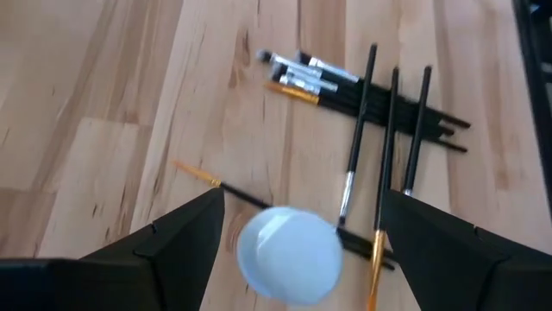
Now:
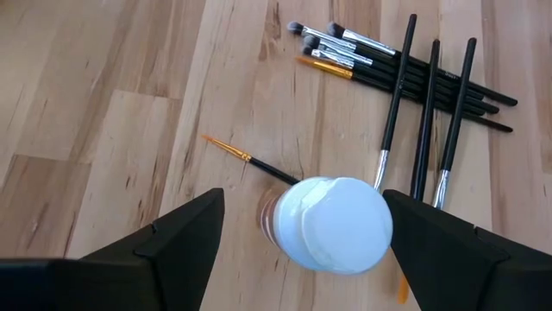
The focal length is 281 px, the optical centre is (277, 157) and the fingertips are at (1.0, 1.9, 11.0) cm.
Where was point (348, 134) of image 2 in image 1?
[315, 157]
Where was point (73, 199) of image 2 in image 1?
[36, 229]
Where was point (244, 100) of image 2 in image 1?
[214, 126]
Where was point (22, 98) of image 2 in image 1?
out of view
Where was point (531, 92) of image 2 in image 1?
[483, 115]
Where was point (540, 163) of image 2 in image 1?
[493, 181]
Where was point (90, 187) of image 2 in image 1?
[55, 216]
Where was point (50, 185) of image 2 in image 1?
[11, 216]
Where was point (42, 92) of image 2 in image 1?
[4, 120]
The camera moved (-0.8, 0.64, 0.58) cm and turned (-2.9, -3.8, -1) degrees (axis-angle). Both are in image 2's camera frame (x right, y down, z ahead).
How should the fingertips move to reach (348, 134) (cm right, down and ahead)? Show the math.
Match in image 1: (315, 157)
Lens distortion: small
Corrected for the turn = (315, 157) rotated by (2.9, 3.8, 1) degrees = (334, 144)
Disparity in x = 334 - 348 = -14 px
Pixels from centre = 334 - 277 = 57 px
Depth = (focal length * move right - pixels from centre * move ahead) / disparity = (281 * (-0.8) - 57 * 0.58) / (-14) = (-224.8 - 33.06) / (-14) = -257.86 / (-14) = 18.4 cm
Right of the camera = (x - centre x) * depth / focal length = (348 - 277) * 18.4 / 281 = 4.6 cm
Down from the camera = (y - centre y) * depth / focal length = (134 - 157) * 18.4 / 281 = -1.5 cm
Offset = (right, down, depth) - fingertips = (4.6, -1.5, 18.4) - (1.0, 1.9, 11.0) = (3.6, -3.4, 7.4) cm
If I closed now, would that point be between the fingertips? no
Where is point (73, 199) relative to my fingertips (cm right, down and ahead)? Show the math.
Match in image 1: (36, 229)
Lens distortion: small
Corrected for the turn = (36, 229) rotated by (2.9, 3.8, 1) degrees = (68, 207)
Disparity in y = 207 - 199 = 8 px, too small to triangulate
Depth ≈ 16.0 cm
Right of the camera ≈ -11.8 cm
Down from the camera ≈ 2.4 cm
Offset = (right, down, depth) - fingertips = (-11.8, 2.4, 16.0) - (1.0, 1.9, 11.0) = (-12.8, 0.5, 5.0) cm
If I closed now, would that point be between the fingertips? no
